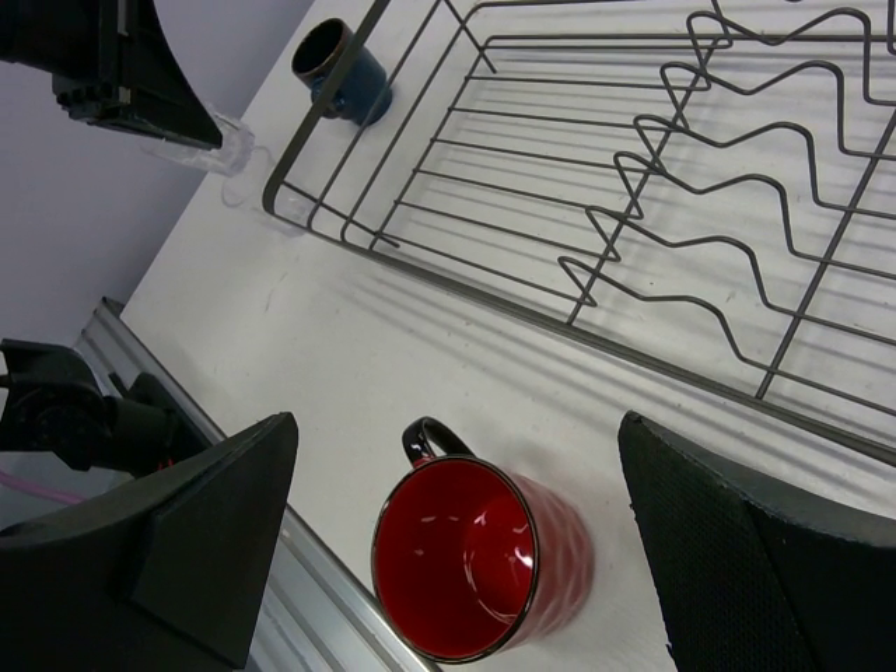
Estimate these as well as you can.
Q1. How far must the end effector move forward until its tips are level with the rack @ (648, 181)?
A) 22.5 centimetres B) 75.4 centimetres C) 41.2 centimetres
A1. A) 22.5 centimetres

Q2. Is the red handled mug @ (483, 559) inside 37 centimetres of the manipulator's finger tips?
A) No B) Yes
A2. B) Yes

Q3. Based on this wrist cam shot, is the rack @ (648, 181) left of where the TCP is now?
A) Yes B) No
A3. B) No

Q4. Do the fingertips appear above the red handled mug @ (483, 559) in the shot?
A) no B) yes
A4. B) yes

